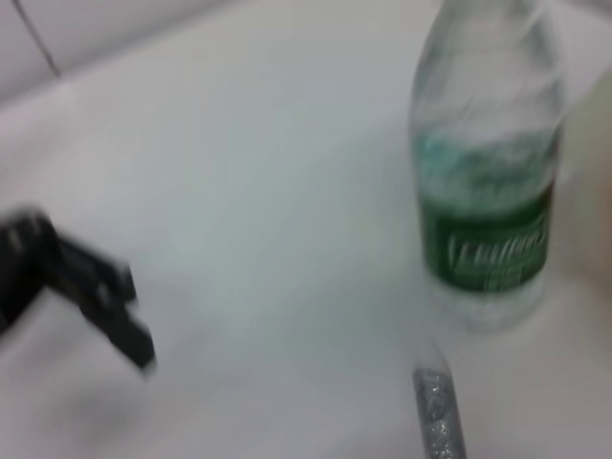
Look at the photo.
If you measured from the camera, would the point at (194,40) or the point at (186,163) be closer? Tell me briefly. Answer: The point at (186,163) is closer.
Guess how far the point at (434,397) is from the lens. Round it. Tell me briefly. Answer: Close to 27 centimetres.
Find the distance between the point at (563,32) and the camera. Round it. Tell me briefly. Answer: I'd estimate 45 centimetres.
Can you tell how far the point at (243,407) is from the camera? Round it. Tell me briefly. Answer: Its depth is about 29 centimetres.
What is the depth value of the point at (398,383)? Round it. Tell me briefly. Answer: Its depth is about 28 centimetres.
